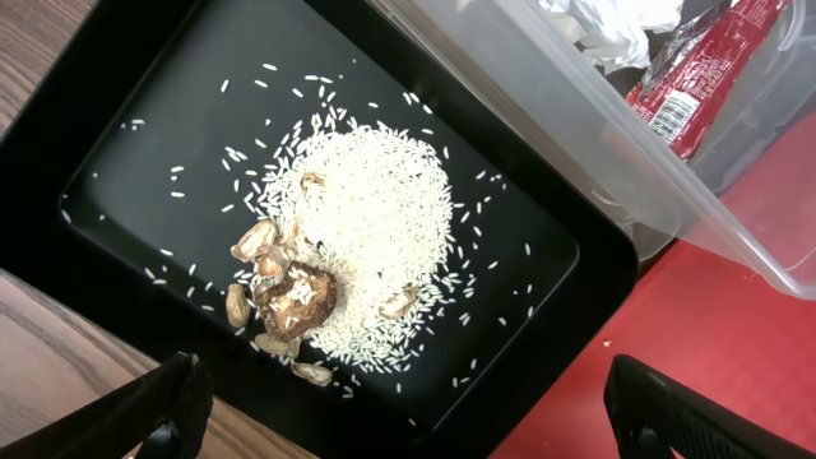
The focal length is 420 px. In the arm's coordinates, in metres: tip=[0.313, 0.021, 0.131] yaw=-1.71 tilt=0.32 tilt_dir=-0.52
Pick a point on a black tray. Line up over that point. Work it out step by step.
Black tray: pixel (134, 70)
Where the gripper would land: (376, 252)
Error right in the image: about -0.118 m
Error up in the image: about 0.091 m
Image right, in the arm's axes = (cos(yaw), sin(yaw)) = (cos(-1.71), sin(-1.71)) = (-0.139, -0.990)
Image up, in the arm's axes = (-sin(yaw), cos(yaw)) = (0.990, -0.139)
Move = error right * image right + error up * image up = -0.118 * (-0.139, -0.990) + 0.091 * (0.990, -0.139) = (0.106, 0.104) m
New position = tip + move = (0.313, 0.021) + (0.106, 0.104) = (0.419, 0.125) m
Length of the move = sqrt(0.106^2 + 0.104^2) = 0.148 m
Lined up to begin with (within 0.02 m)? 0.148 >= 0.02, so no
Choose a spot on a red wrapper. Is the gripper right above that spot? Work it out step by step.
Red wrapper: pixel (678, 96)
Where the gripper would land: (376, 252)
Error right in the image: about 0.161 m
Error up in the image: about 0.086 m
Image right, in the arm's axes = (cos(yaw), sin(yaw)) = (cos(-1.71), sin(-1.71)) = (-0.139, -0.990)
Image up, in the arm's axes = (-sin(yaw), cos(yaw)) = (0.990, -0.139)
Move = error right * image right + error up * image up = 0.161 * (-0.139, -0.990) + 0.086 * (0.990, -0.139) = (0.063, -0.171) m
New position = tip + move = (0.313, 0.021) + (0.063, -0.171) = (0.376, -0.150) m
Length of the move = sqrt(0.063^2 + (-0.171)^2) = 0.182 m
Lined up (within 0.02 m)? 0.182 >= 0.02, so no
